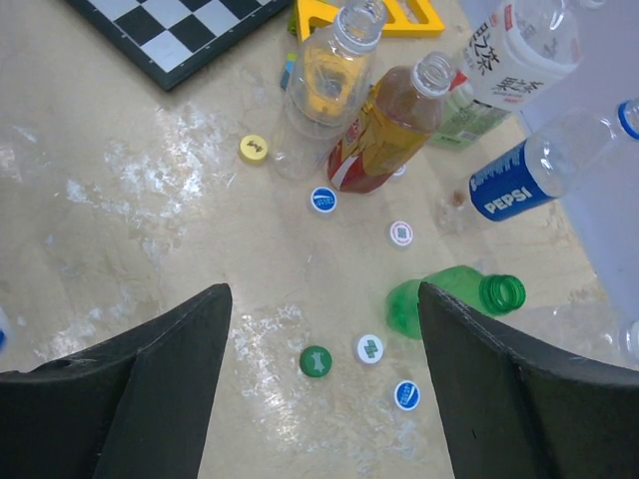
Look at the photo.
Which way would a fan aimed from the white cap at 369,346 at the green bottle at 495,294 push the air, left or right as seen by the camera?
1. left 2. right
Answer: 2. right
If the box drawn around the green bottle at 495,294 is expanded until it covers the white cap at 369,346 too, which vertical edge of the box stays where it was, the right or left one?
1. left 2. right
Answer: 2. right
